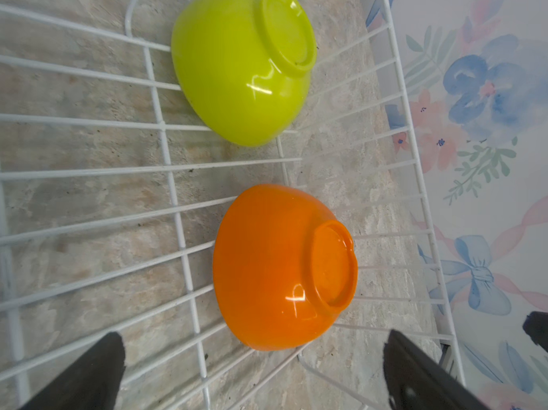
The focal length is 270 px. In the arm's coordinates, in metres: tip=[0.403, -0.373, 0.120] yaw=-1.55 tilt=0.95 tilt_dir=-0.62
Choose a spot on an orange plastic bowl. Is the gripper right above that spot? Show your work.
Orange plastic bowl: pixel (285, 268)
Going straight down, the gripper lands at: (157, 314)
Gap right in the image ≈ 0.053 m
Gap up in the image ≈ 0.024 m
Image right, in the arm's axes = (cos(yaw), sin(yaw)) = (cos(-1.55), sin(-1.55)) = (0.021, -1.000)
Image up, in the arm's axes = (-sin(yaw), cos(yaw)) = (1.000, 0.021)
Move = gap right × image right + gap up × image up = 0.053 × (0.021, -1.000) + 0.024 × (1.000, 0.021) = (0.025, -0.052) m
Goal = tip + move = (0.403, -0.373) + (0.025, -0.052) = (0.428, -0.425) m
Distance to move = √(0.025² + (-0.052)²) = 0.058 m
Lined up (within 0.02 m)? 0.058 ≥ 0.02, so no
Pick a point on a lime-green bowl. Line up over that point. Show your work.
Lime-green bowl: pixel (243, 44)
Going straight down, the gripper lands at: (157, 314)
Gap right in the image ≈ 0.016 m
Gap up in the image ≈ 0.147 m
Image right, in the arm's axes = (cos(yaw), sin(yaw)) = (cos(-1.55), sin(-1.55)) = (0.021, -1.000)
Image up, in the arm's axes = (-sin(yaw), cos(yaw)) = (1.000, 0.021)
Move = gap right × image right + gap up × image up = 0.016 × (0.021, -1.000) + 0.147 × (1.000, 0.021) = (0.147, -0.013) m
Goal = tip + move = (0.403, -0.373) + (0.147, -0.013) = (0.550, -0.386) m
Distance to move = √(0.147² + (-0.013)²) = 0.148 m
Lined up before moving (within 0.02 m)? 0.148 ≥ 0.02, so no
